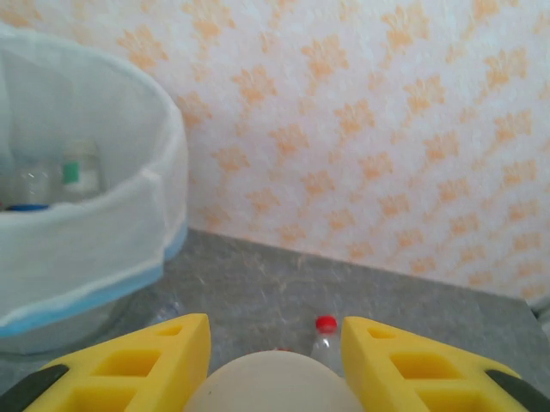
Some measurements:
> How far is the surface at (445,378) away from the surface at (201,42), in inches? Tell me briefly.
Close to 16.7in.
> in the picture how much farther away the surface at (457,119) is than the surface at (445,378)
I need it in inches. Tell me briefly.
Around 15.7in deeper.
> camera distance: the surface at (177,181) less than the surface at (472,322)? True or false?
true
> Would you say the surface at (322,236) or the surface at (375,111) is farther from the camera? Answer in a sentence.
That would be the surface at (322,236).
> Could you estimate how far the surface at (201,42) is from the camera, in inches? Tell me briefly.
15.8in or so.
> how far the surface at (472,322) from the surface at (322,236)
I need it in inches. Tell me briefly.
Looks like 13.8in.
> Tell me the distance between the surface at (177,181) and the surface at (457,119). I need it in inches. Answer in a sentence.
My estimate is 15.2in.
